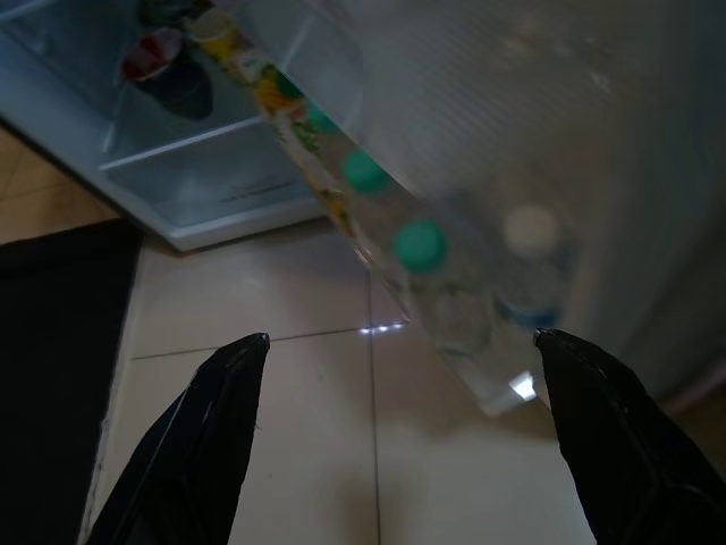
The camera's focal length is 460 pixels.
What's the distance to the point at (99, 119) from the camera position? Its depth is about 61.8 cm.
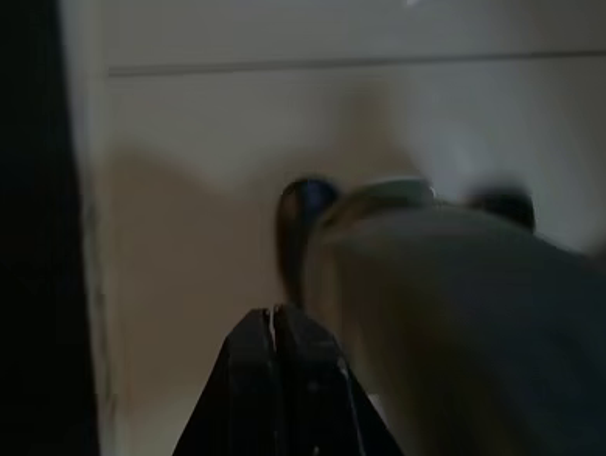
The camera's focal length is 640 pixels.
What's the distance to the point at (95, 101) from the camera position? Its depth is about 52.4 cm.
